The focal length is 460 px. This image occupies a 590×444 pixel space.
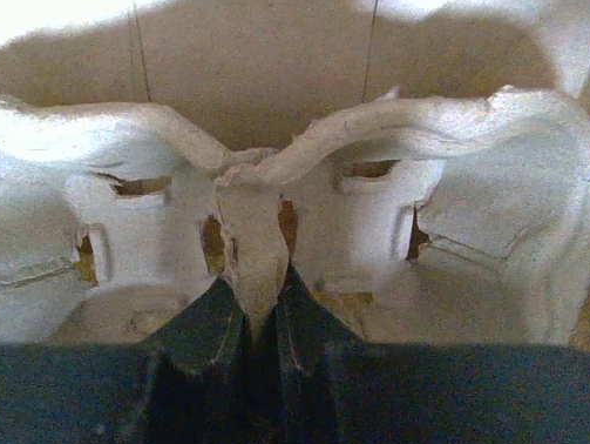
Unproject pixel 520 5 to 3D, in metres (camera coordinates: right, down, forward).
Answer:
(0.064, -0.062, 0.131)

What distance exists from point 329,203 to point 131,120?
6.3 centimetres

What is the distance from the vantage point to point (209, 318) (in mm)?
87

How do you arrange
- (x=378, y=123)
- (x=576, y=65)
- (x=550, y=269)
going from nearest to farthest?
(x=378, y=123) → (x=550, y=269) → (x=576, y=65)

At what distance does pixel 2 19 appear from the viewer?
4.91 inches

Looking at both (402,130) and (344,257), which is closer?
(402,130)

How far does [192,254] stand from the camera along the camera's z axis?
14.7cm

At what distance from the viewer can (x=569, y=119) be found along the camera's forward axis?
104mm

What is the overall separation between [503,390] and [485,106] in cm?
8.1

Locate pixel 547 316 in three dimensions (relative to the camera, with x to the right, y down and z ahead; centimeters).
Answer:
(6.6, 2.5, 12.3)

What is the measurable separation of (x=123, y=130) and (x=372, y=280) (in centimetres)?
9.2

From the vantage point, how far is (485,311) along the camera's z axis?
136 millimetres

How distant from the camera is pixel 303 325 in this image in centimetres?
8.5

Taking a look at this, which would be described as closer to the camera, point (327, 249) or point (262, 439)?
point (262, 439)

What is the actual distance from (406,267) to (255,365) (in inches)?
2.91

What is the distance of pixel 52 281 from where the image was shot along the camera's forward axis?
141 millimetres

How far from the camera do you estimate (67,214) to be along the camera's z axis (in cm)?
13.6

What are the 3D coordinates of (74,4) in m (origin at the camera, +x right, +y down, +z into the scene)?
(-0.063, -0.062, 0.124)

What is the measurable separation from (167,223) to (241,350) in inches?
2.77

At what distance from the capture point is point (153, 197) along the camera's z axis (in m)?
0.137

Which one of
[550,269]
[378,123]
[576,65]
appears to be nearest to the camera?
[378,123]

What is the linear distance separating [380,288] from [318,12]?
0.287ft

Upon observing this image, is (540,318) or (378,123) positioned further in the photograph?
(540,318)
